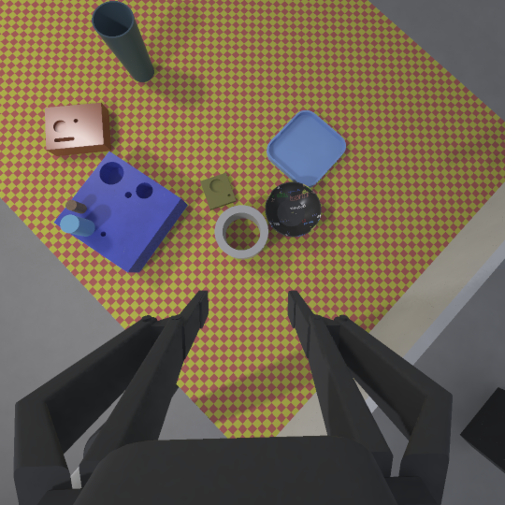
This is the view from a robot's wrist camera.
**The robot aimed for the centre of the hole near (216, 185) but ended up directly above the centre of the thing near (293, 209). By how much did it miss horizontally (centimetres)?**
Approx. 17.5 centimeters

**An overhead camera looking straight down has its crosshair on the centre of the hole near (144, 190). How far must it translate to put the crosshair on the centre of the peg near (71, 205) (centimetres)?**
Approx. 12.7 centimeters

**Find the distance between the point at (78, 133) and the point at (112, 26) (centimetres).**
Approx. 22.1 centimeters

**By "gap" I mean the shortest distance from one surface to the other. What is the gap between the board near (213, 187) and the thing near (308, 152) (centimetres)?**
Approx. 10.2 centimeters

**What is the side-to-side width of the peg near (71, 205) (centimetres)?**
Approx. 2.0 centimeters

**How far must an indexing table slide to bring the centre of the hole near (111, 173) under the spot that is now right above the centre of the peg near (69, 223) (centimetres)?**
Approx. 12.0 centimeters

